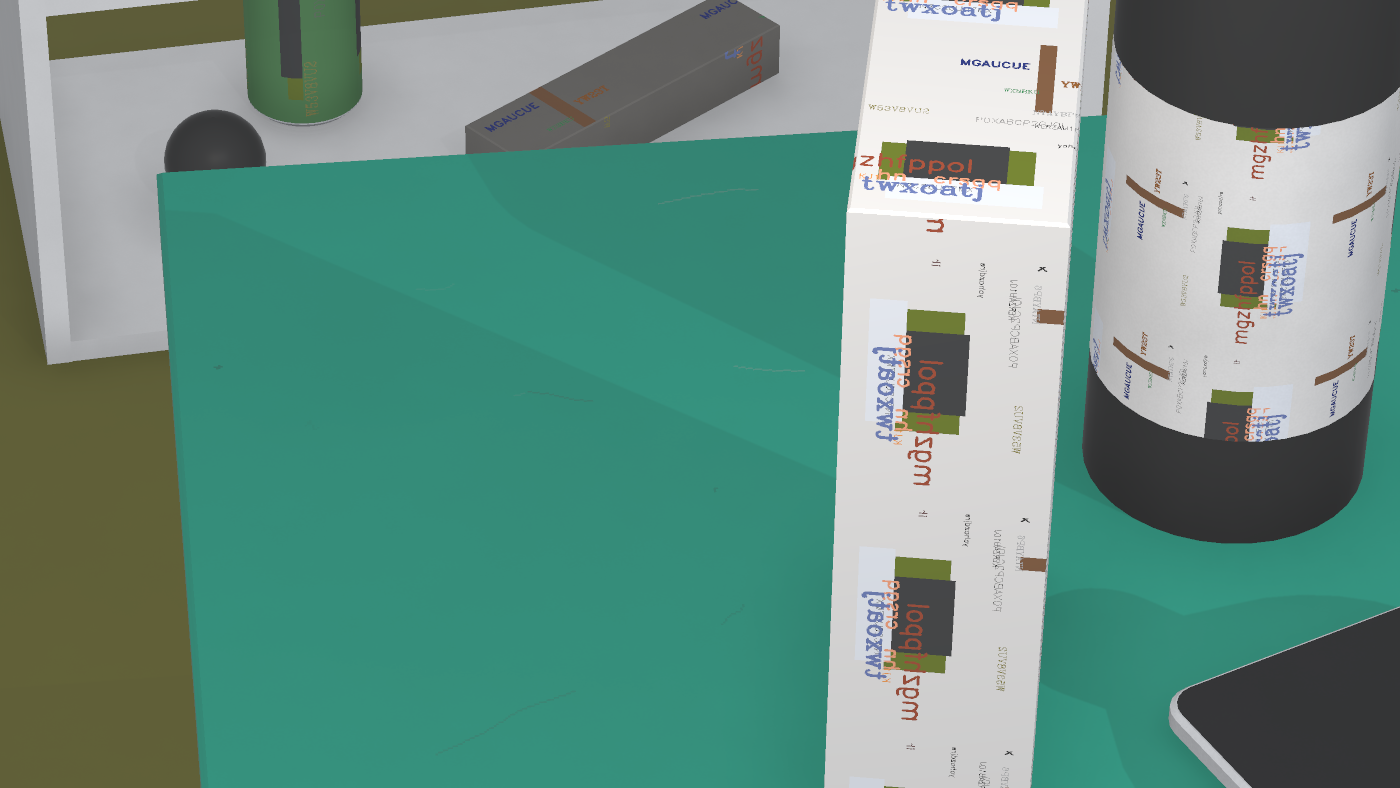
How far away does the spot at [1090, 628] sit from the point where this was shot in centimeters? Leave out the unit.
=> 155
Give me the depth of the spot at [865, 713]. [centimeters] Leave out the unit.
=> 133
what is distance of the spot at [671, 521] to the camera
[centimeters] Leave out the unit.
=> 158
